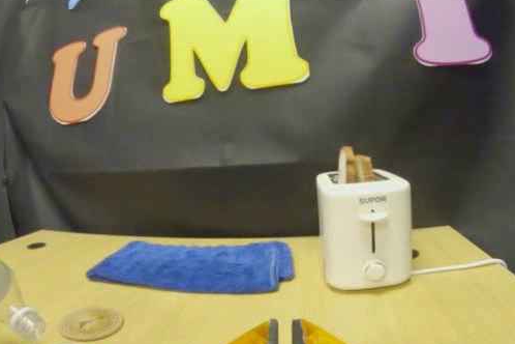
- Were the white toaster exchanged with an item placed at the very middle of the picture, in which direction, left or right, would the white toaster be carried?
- left
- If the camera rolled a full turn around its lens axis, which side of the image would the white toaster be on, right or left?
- right
